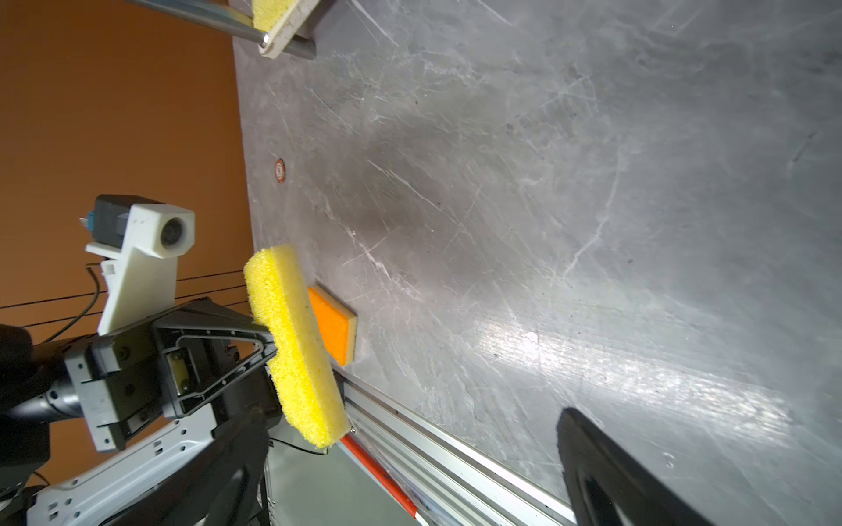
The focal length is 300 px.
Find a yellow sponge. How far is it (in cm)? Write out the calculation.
Pixel: (299, 367)
Edge pixels: (263, 250), (325, 446)
Apparent size = sqrt((325 - 263)**2 + (446 - 250)**2) = 206 px
Physical size ~ 11.9 cm
Depth = focal length * physical size / apparent size = 300 * 11.9 / 206 = 17.3 cm
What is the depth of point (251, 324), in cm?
21.1
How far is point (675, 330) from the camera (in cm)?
17.6
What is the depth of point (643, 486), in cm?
6.2
